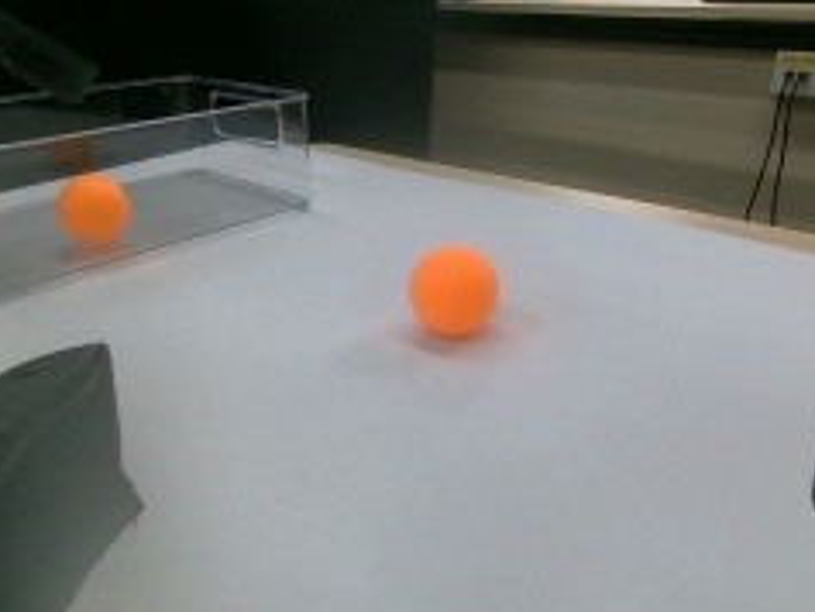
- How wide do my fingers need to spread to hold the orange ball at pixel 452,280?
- 3.7cm
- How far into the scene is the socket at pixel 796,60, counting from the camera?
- 133.5cm
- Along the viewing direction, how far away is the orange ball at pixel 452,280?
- 31.9cm
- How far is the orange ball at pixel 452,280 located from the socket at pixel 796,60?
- 131.0cm
